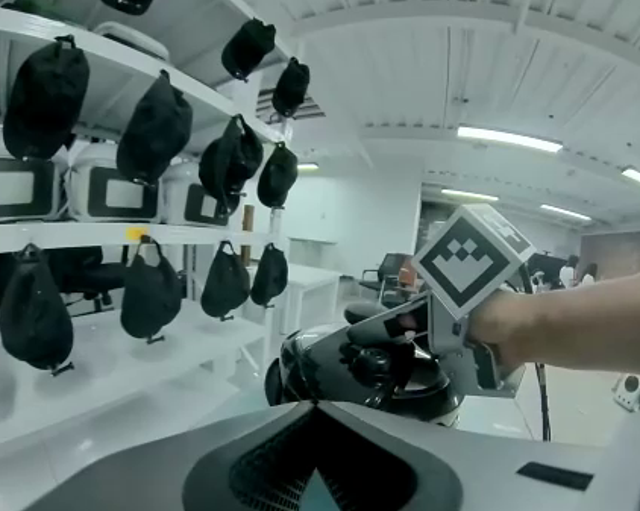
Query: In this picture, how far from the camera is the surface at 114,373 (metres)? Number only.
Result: 0.435
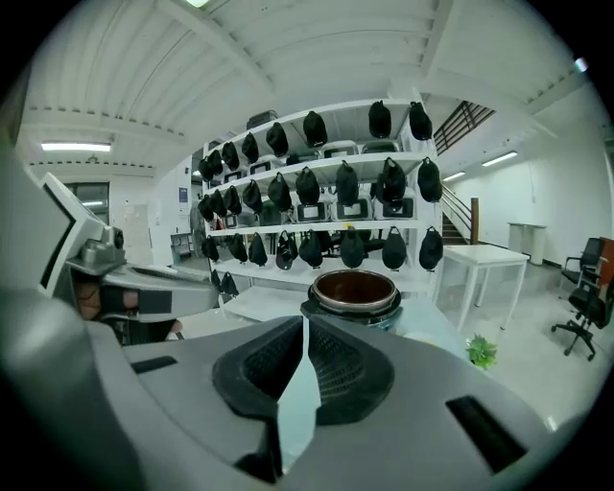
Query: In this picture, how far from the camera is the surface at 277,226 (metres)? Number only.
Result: 1.055
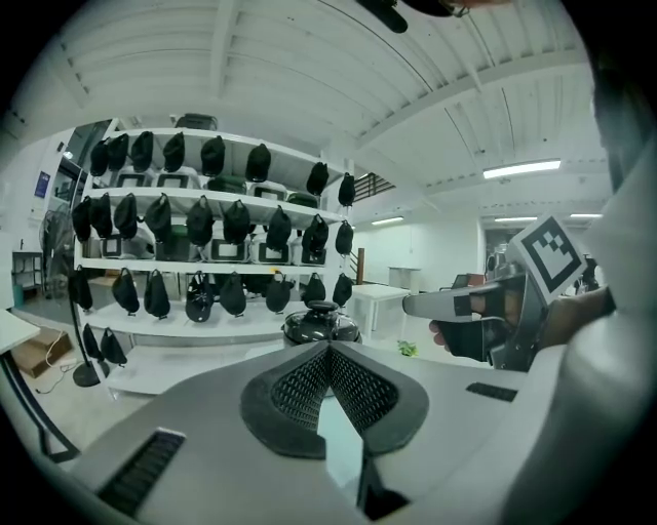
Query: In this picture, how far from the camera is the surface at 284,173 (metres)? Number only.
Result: 1.282
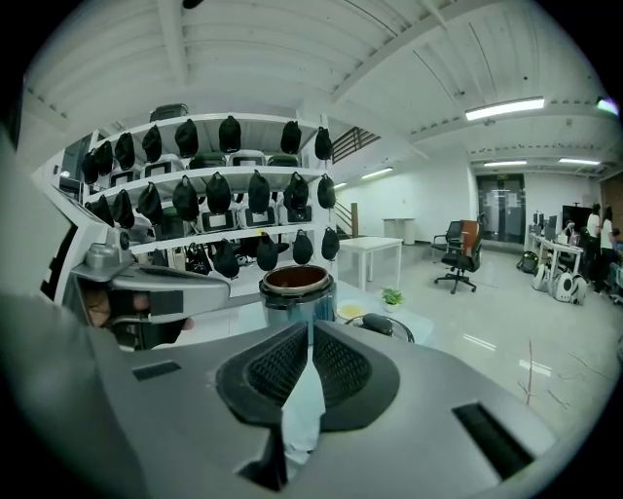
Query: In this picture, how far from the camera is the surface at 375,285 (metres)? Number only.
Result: 2.235
